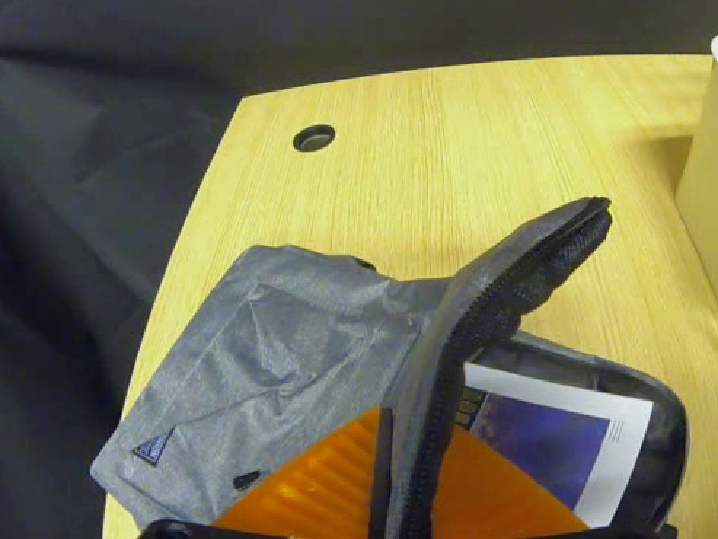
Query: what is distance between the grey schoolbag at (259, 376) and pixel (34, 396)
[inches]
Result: That's roughly 20.4 inches.
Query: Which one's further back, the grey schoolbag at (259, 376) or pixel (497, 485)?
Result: The grey schoolbag at (259, 376) is deeper.
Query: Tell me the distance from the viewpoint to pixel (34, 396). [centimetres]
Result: About 58.6 centimetres from the camera.
